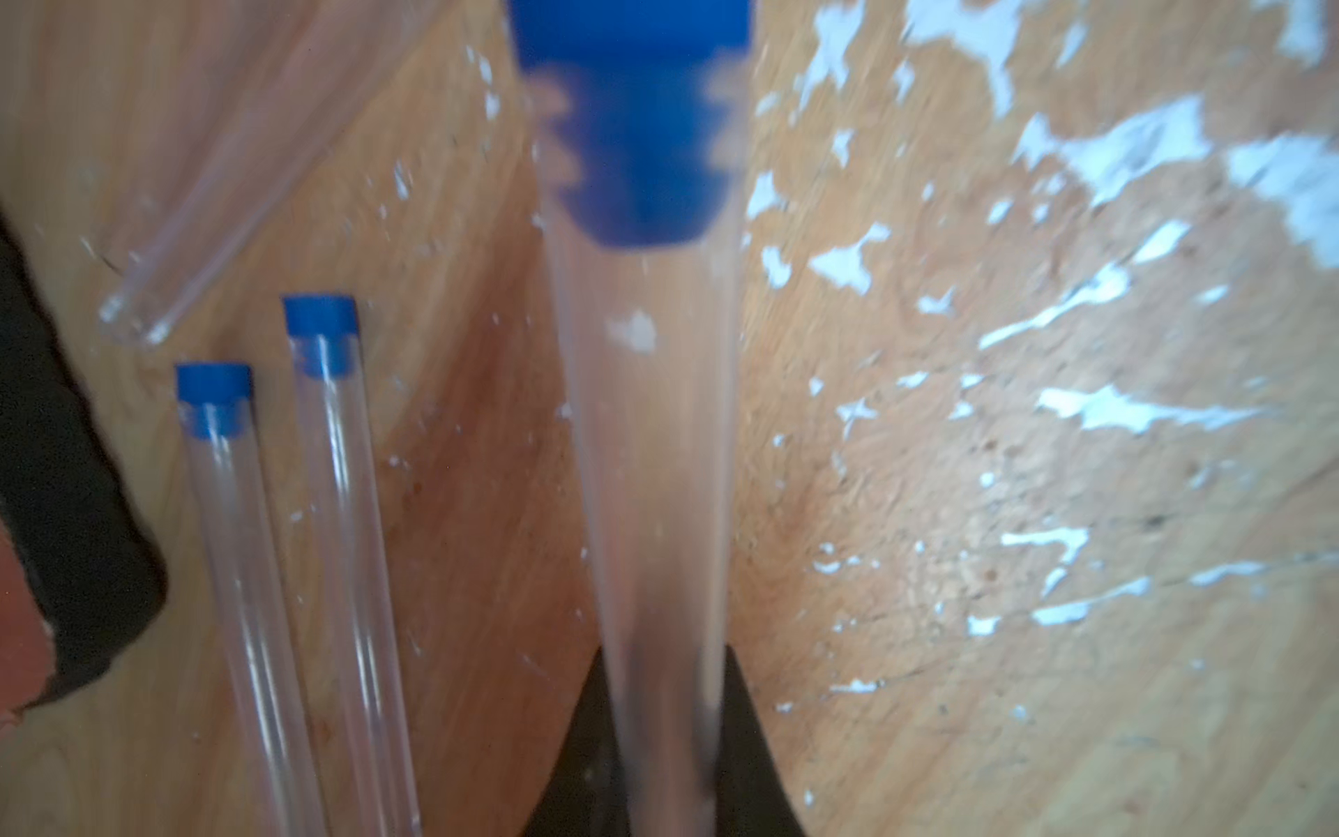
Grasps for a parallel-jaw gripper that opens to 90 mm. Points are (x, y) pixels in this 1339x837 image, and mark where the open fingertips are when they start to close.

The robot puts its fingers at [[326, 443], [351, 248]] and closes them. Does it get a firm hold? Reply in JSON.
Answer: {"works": false, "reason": "slips"}

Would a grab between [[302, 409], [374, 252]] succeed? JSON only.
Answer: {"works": false, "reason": "slips"}

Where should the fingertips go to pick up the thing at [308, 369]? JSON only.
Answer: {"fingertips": [[284, 354], [392, 375]]}

